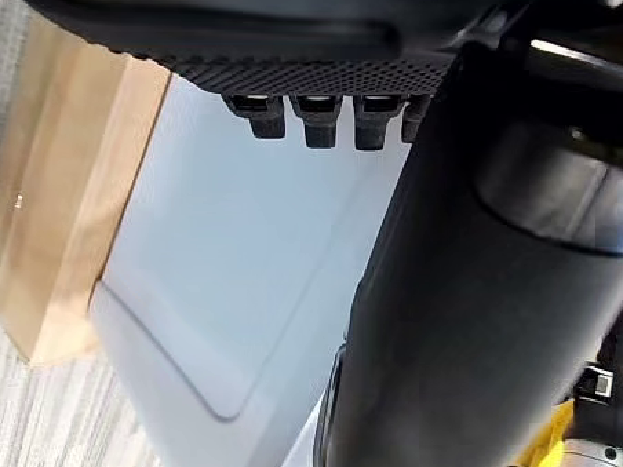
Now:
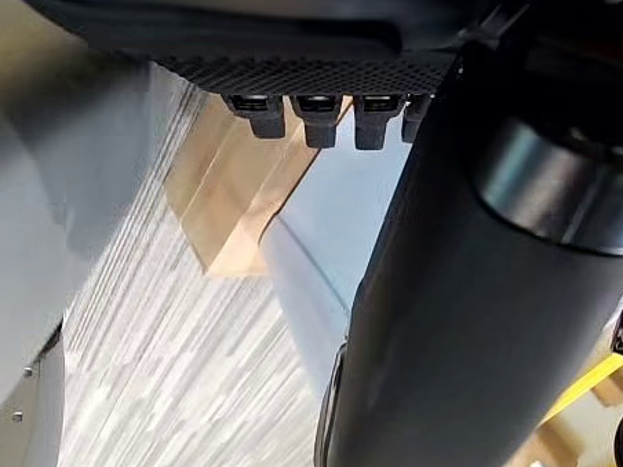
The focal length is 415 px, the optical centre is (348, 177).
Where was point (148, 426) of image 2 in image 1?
out of view
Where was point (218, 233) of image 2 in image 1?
[31, 313]
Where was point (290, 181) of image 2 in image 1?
[106, 230]
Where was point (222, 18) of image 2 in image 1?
on the gripper
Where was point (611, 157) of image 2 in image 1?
on the gripper
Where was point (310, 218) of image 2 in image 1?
[138, 270]
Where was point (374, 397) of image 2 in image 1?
on the gripper
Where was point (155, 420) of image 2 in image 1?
out of view
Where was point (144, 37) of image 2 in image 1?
on the gripper
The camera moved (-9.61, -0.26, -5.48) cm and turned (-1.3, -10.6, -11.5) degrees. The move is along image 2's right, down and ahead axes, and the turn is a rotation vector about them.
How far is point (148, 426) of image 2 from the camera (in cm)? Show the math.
Match in image 1: out of view, so can't triangulate
Depth by eye ~ 111.7 cm
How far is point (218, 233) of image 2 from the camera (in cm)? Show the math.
Match in image 1: (31, 313)
Lens distortion: small
Without the rotation = (31, 313) rotated by (1.3, 10.6, 11.5) degrees = (123, 237)
Parallax in x = 123 - 218 = -95 px
Pixels from centre = 123 - 348 = -225 px
Depth = (focal length * move right - pixels from centre * move ahead) / parallax = (415 * (-9.61) - (-225) * (-5.48)) / (-95) = (-3988.15 - 1233) / (-95) = -5221.15 / (-95) = 55.0 cm
